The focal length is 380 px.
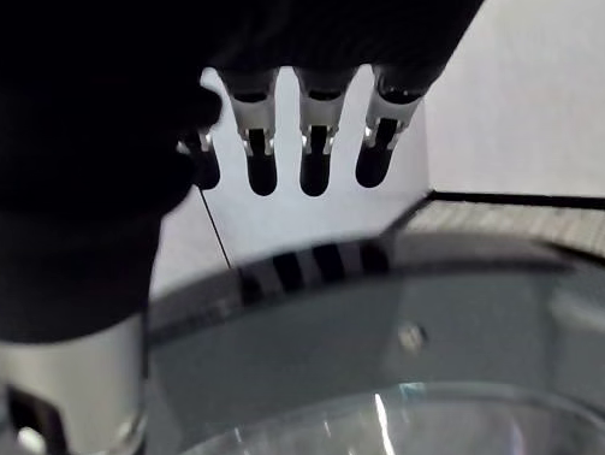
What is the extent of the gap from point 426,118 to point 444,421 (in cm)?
127.9

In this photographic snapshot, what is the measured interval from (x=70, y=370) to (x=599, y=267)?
0.473 feet

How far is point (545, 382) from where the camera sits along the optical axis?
11.8cm

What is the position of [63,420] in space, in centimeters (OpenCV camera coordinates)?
(-4.5, 3.6, 6.8)

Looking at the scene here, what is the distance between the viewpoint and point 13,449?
104 millimetres

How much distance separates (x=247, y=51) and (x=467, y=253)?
0.090 meters

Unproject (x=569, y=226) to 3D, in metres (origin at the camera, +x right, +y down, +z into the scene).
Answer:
(0.779, 0.000, 1.089)

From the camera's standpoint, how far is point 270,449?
148 mm

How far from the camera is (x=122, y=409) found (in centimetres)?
7.4

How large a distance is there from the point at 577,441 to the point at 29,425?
0.173 m

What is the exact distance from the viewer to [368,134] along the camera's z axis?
156 millimetres

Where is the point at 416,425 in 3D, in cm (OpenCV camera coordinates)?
(4.9, 8.5, 15.3)

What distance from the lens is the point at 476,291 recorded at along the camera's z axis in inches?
4.58

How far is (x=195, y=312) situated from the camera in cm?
12.1

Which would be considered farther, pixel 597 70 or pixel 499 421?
pixel 597 70

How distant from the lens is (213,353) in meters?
0.119

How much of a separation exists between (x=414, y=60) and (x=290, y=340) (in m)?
0.085

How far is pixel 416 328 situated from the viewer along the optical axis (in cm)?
12.0

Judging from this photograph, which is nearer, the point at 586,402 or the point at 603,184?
the point at 586,402

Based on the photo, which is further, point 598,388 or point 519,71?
point 519,71
